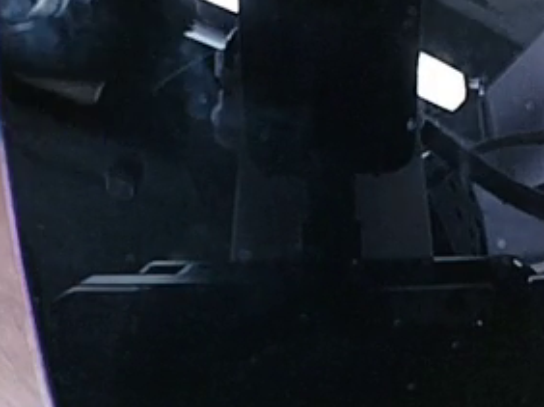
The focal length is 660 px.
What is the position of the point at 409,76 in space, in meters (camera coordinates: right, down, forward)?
(0.015, -0.014, 0.069)

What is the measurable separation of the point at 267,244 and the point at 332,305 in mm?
11

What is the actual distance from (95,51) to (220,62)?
1.5 cm

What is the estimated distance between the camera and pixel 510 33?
0.217 ft

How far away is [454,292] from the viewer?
0.07 meters

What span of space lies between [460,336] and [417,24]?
0.04 meters

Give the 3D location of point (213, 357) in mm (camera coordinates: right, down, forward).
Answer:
(-7, 19, 78)

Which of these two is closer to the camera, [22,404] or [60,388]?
[60,388]

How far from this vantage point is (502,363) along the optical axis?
7.4cm

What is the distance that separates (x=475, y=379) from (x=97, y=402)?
48 millimetres

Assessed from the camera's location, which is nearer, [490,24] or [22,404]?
[490,24]

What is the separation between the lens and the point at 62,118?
0.07 m

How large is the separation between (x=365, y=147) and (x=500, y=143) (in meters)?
0.01

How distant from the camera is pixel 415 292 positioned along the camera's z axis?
0.245 ft

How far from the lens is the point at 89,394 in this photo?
0.08 metres

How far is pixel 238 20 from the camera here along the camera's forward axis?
69 millimetres

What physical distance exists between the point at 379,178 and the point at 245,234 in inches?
0.65

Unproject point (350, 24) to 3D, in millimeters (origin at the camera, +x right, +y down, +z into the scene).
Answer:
(8, -19, 68)

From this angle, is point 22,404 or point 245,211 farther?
point 22,404

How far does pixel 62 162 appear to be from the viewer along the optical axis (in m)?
0.07

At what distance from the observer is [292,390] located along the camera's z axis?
0.08 m
